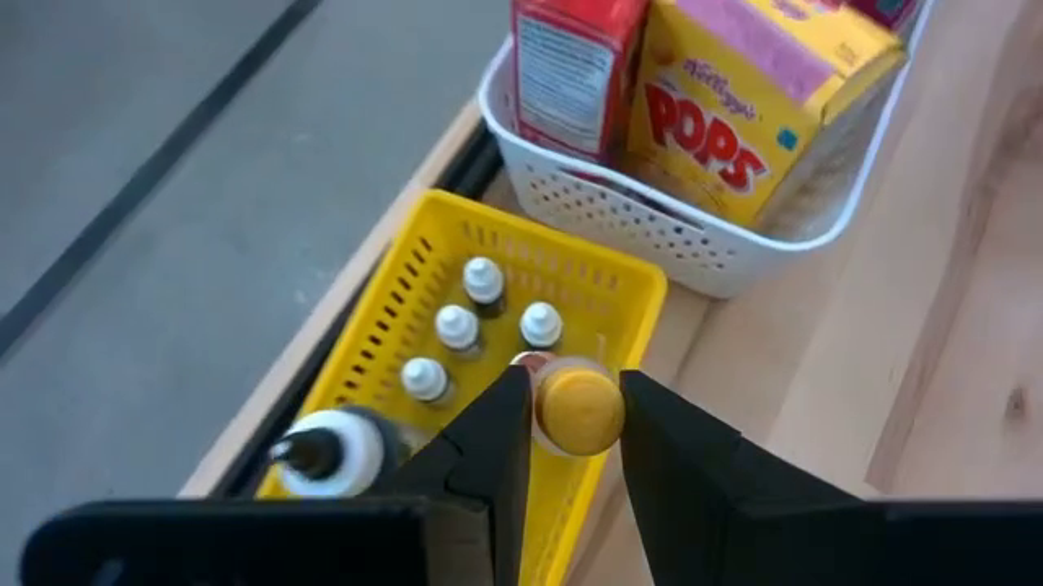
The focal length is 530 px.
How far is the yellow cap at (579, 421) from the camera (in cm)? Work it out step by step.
True size ~ 1.6 cm
Edges: (579, 367), (579, 454)
Size in the image = 454 - 367 = 87 px
Distance from the camera = focal length * true size / size in the image = 530 * 1.6 / 87 = 9.7 cm
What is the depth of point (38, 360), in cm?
118.1
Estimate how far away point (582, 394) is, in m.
0.10
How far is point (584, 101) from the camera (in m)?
0.20
